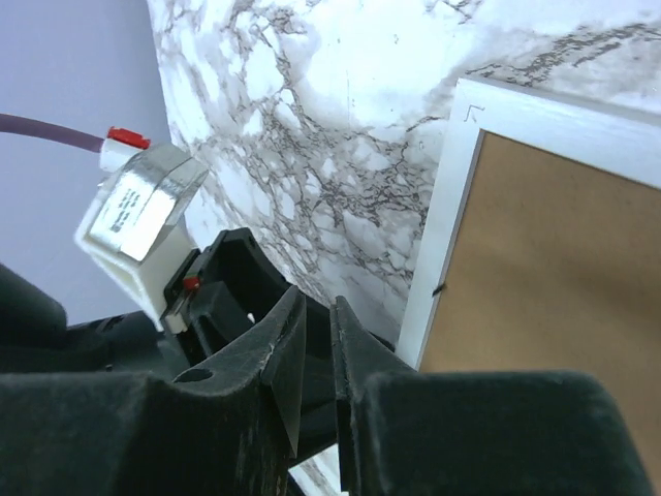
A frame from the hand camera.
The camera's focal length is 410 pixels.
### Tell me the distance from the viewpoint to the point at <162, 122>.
approximately 556 mm

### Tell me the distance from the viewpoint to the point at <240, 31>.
approximately 304 mm

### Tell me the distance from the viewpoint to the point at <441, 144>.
approximately 183 mm

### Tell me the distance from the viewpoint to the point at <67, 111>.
approximately 491 mm

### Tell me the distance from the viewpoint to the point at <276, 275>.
approximately 242 mm

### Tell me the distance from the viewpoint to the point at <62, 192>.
approximately 520 mm

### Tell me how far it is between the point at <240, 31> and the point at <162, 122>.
approximately 302 mm

